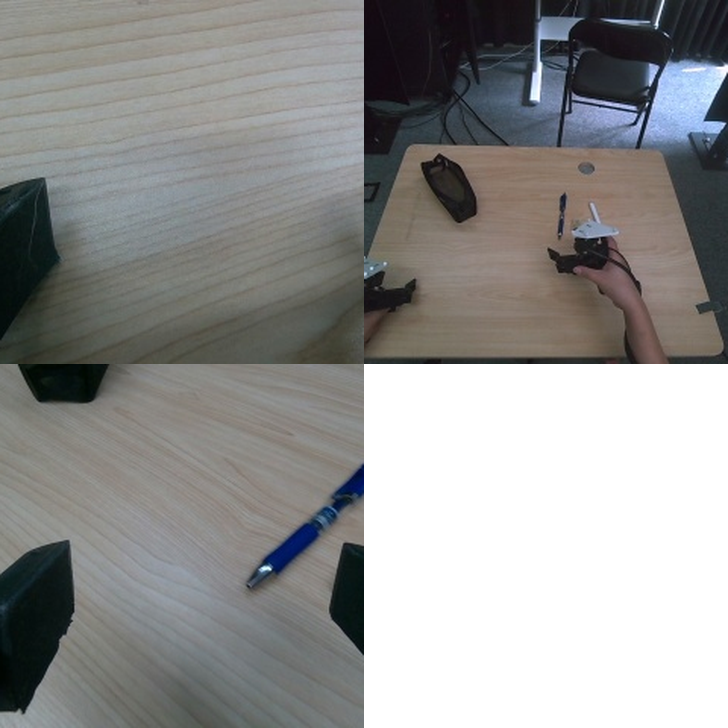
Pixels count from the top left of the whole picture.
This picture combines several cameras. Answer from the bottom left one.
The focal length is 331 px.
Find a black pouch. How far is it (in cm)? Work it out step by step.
Position in the image: (64, 379)
Endpoints: (26, 383), (100, 383)
Apparent size = 100 - 26 = 74 px
True size ≈ 6.5 cm
Depth = focal length · true size / apparent size = 331 · 6.5 / 74 = 29.1 cm
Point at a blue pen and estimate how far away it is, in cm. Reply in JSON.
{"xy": [322, 519], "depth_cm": 19.1}
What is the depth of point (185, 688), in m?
0.148
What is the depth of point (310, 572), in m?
0.182
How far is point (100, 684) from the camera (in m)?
0.150
